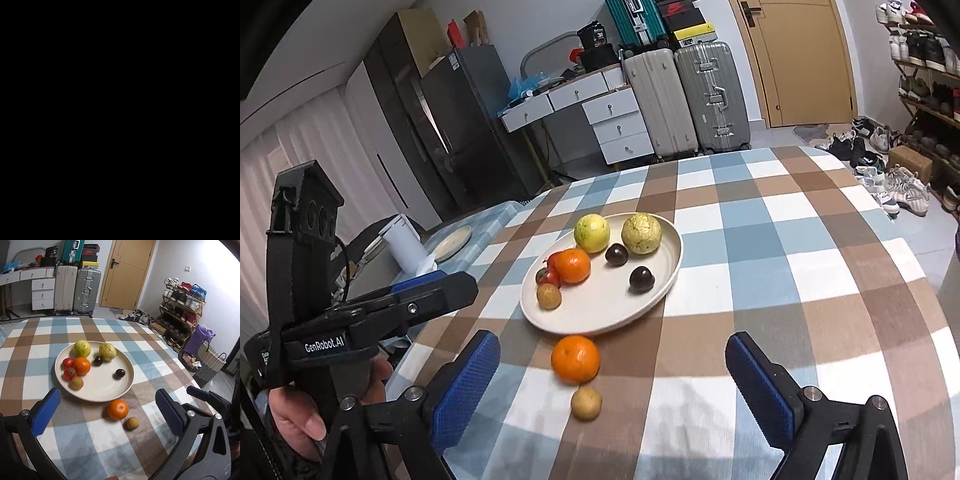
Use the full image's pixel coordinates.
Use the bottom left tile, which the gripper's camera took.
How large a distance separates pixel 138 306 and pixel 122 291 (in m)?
0.573

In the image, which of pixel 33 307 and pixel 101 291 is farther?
pixel 101 291

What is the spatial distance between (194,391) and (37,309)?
6.115ft

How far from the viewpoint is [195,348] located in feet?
3.845

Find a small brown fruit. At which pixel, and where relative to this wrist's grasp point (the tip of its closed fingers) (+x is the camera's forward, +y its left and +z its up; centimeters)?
[76, 383], offset (8.3, 7.2, -1.9)

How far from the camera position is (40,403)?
0.073m

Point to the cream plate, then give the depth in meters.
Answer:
(125, 384), 0.271 meters

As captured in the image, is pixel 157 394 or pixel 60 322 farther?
pixel 60 322

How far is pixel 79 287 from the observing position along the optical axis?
128.2 cm

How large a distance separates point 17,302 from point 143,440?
241.4 centimetres

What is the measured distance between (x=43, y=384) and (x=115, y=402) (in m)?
0.163

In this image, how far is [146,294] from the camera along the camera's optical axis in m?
2.206

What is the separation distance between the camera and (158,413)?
9.60 inches

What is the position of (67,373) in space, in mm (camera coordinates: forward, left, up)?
(220, 109, -29)

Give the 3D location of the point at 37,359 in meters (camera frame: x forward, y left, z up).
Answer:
(0.251, 0.223, -0.001)

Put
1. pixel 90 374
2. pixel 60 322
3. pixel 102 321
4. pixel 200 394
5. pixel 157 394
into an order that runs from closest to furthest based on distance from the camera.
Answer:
pixel 157 394
pixel 200 394
pixel 90 374
pixel 60 322
pixel 102 321

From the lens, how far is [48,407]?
77mm

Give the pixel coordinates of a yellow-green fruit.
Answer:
(82, 348)

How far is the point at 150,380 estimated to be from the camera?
32.3 cm

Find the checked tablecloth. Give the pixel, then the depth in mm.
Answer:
(18, 373), 198 mm

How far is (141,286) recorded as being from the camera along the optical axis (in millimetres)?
2139
